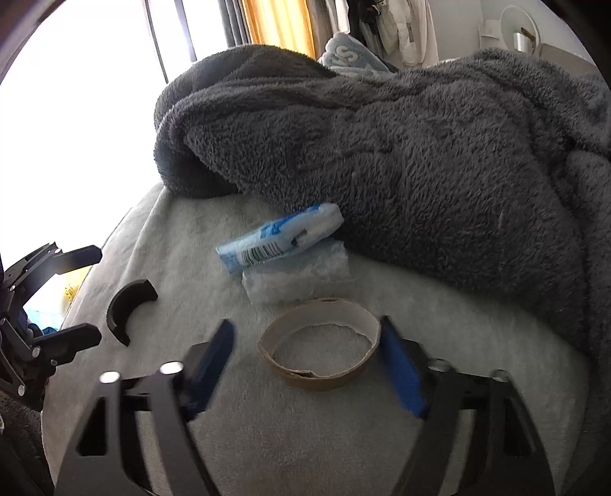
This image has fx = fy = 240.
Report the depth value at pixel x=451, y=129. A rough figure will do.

11 cm

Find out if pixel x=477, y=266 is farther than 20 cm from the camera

nope

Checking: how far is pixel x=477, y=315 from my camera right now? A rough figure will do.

11 cm

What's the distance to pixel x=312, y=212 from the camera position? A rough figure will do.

12 cm

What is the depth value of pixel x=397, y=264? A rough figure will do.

14 cm

